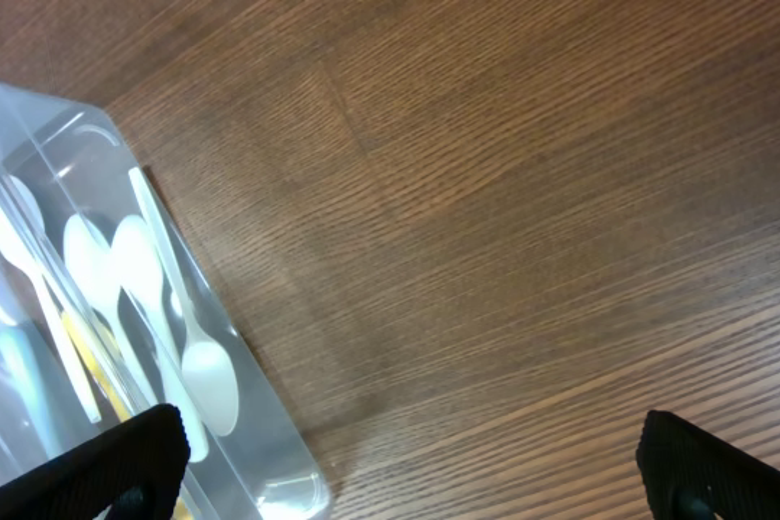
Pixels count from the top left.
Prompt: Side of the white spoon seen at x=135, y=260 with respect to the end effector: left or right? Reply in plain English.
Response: The white spoon seen at x=135, y=260 lies to the gripper's left.

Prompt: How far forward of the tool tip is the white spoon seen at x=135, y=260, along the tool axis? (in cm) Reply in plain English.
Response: The gripper's remaining advance to be level with the white spoon seen at x=135, y=260 is 18.7 centimeters.

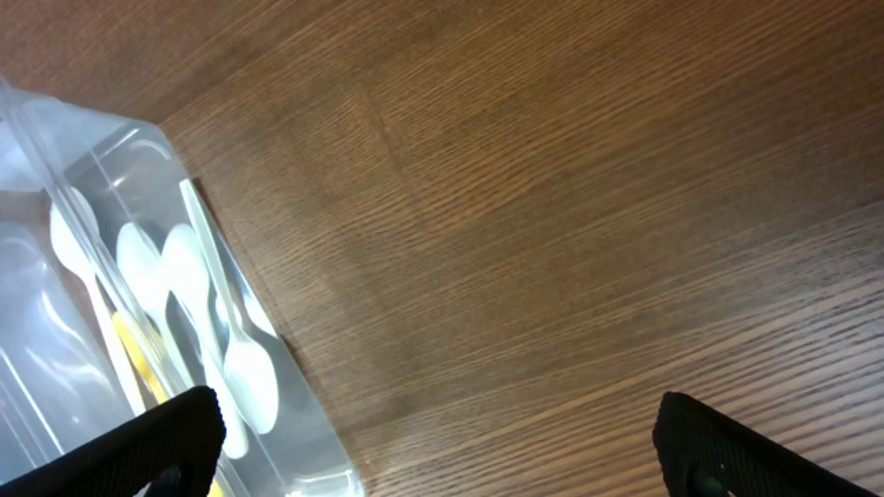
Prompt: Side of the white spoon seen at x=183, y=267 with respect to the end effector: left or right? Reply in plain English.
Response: The white spoon seen at x=183, y=267 lies to the gripper's left.

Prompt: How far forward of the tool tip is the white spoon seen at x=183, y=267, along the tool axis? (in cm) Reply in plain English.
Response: The gripper's remaining advance to be level with the white spoon seen at x=183, y=267 is 18.7 centimeters.

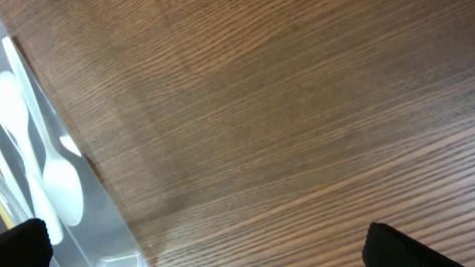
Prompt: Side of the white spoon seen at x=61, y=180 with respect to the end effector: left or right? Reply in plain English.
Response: The white spoon seen at x=61, y=180 lies to the gripper's left.

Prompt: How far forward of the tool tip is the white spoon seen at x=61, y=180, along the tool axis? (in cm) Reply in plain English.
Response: The gripper's remaining advance to be level with the white spoon seen at x=61, y=180 is 16.4 centimeters.

